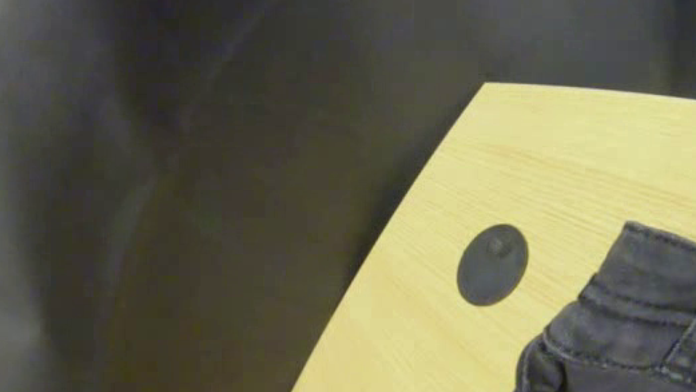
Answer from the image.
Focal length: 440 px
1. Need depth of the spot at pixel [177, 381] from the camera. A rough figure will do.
Approx. 36 centimeters
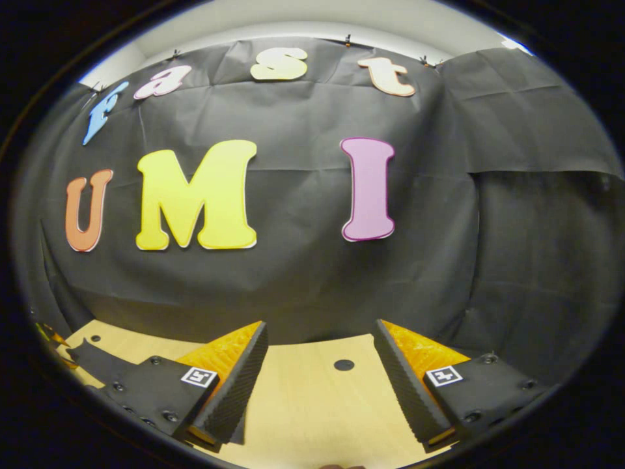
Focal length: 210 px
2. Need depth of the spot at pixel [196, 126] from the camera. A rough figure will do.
Approx. 46 centimeters
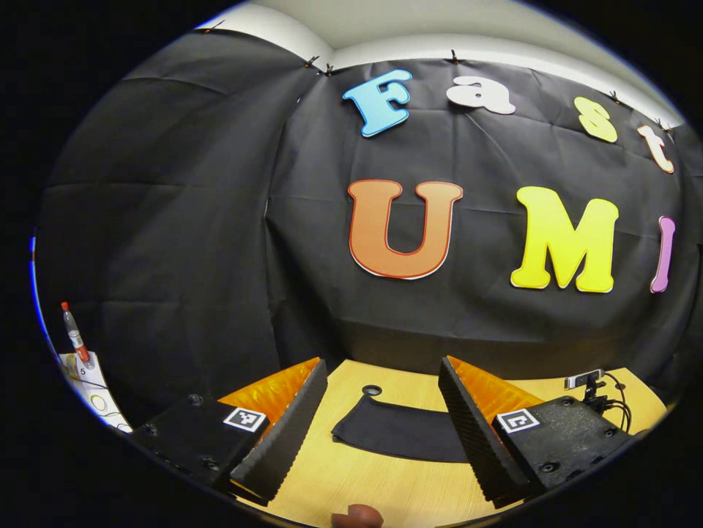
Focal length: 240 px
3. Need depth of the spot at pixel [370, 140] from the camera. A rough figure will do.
Approx. 59 centimeters
